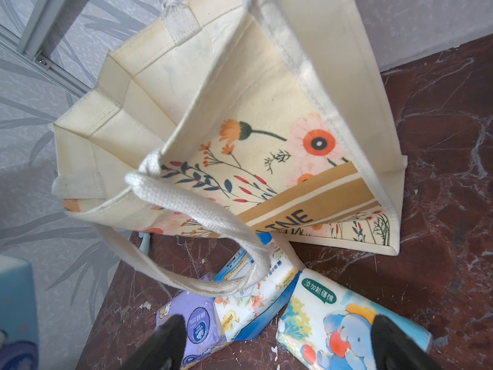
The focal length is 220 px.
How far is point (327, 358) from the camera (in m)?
0.228
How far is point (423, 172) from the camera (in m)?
0.308
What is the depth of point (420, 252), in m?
0.274
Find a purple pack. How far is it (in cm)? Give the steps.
Location: (190, 305)
Edges: (176, 296), (207, 356)
Size in pixels = √((207 - 176)² + (356 - 296)²) = 68 px
Real size ≈ 10.6 cm
Depth = focal length · real size / size in pixels = 220 · 10.6 / 68 = 34.3 cm
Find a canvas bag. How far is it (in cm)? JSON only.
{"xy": [230, 132], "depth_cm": 14.0}
